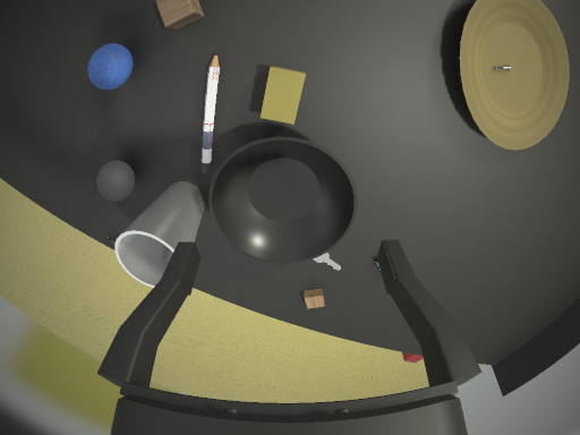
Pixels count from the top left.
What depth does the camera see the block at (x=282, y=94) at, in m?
0.192m.
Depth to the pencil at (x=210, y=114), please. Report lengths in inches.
8.4in.
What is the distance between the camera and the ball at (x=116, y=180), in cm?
21.7cm.
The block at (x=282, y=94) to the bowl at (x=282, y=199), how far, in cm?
10.9cm.
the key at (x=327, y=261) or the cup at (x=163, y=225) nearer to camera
The cup.
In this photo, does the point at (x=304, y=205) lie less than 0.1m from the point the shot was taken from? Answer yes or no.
No.
